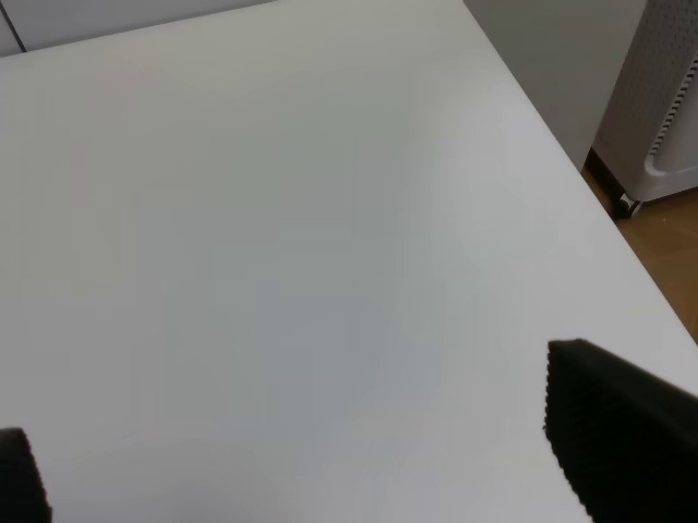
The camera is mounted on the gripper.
How far is pixel (47, 140) from where the picture was taken?
A: 252 millimeters
B: 136 millimeters
C: 864 millimeters
D: 466 millimeters
D
How far does pixel (363, 166) lie from the point of view of this shot?
A: 1532 millimeters
B: 440 millimeters
C: 2859 millimeters
D: 821 millimeters
B
Compare the depth of pixel (36, 89) and pixel (377, 171). Which is farther?
A: pixel (377, 171)
B: pixel (36, 89)
B
hey which is further back, pixel (687, 281) or pixel (509, 160)
A: pixel (687, 281)
B: pixel (509, 160)
A
